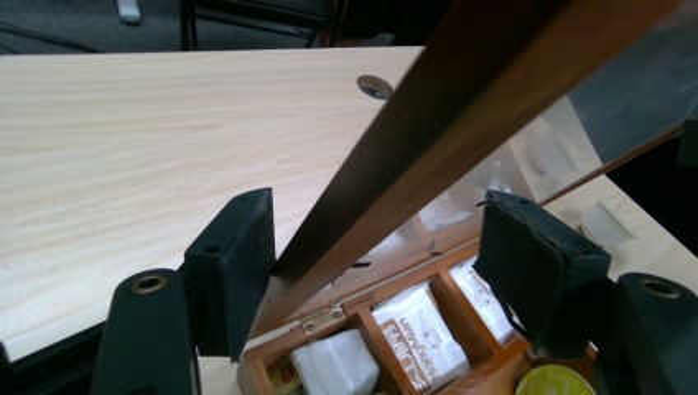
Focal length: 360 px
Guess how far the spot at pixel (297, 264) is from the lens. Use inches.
3.3

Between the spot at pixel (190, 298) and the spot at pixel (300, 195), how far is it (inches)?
9.2

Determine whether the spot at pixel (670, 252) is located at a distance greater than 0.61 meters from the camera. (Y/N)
N

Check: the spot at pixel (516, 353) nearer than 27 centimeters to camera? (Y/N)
Y

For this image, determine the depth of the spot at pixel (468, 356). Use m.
0.215

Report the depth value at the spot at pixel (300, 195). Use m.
0.299

